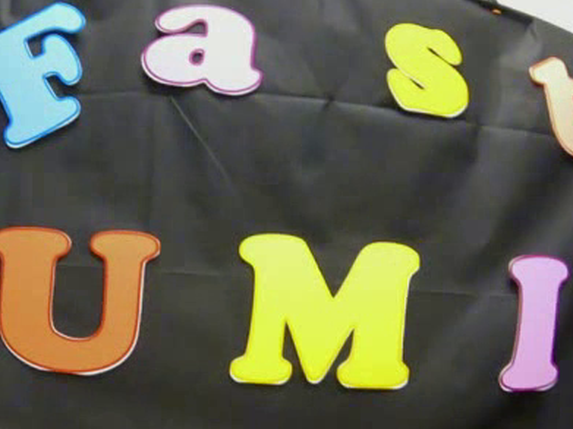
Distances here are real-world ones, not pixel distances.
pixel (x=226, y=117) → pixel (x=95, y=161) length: 25.0 centimetres.
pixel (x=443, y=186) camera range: 88.1 centimetres.
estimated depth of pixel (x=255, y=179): 82.2 centimetres.
